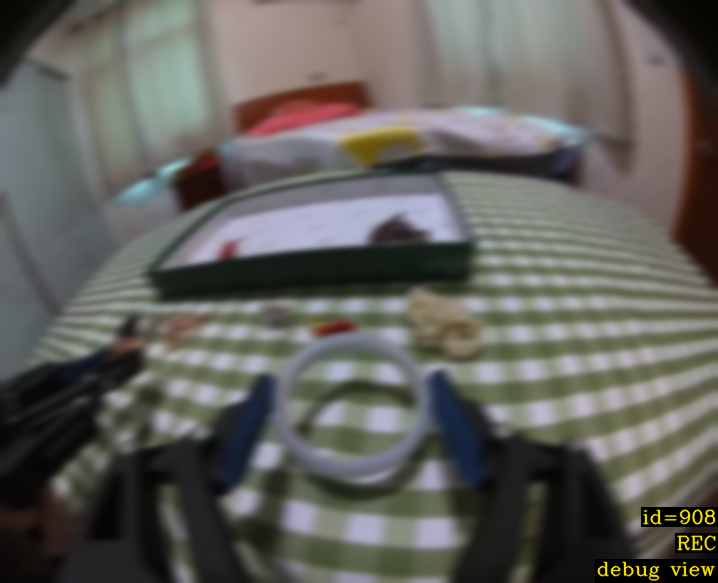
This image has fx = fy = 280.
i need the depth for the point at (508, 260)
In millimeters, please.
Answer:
213mm
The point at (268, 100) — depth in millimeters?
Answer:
1909mm
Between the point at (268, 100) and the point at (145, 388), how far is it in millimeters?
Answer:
2691mm
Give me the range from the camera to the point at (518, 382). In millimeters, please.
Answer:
128mm
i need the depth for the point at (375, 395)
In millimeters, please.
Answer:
142mm
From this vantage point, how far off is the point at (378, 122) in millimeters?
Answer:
814mm
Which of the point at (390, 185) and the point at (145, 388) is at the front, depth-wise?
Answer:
The point at (145, 388)
